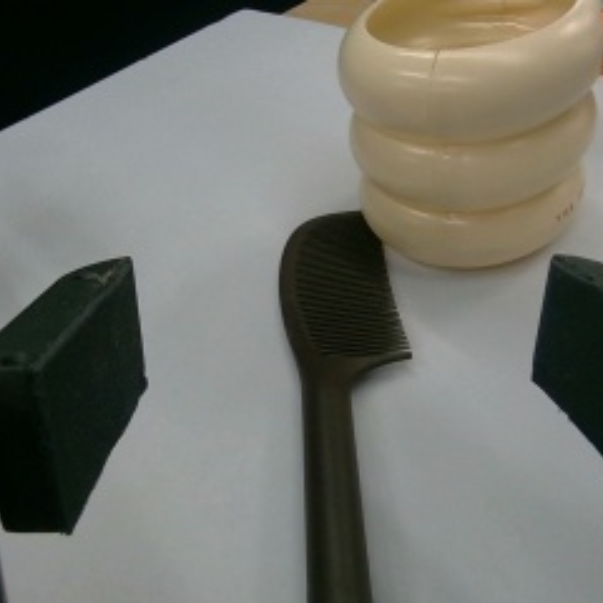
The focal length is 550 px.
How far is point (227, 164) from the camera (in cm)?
35.7
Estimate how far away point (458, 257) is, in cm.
23.6
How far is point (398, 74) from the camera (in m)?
0.19
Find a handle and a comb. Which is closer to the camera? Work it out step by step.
Handle: at (322, 418), depth ≈ 19.4 cm
Comb: at (335, 295), depth ≈ 24.5 cm
Depths: 19.4 < 24.5
Closer: handle
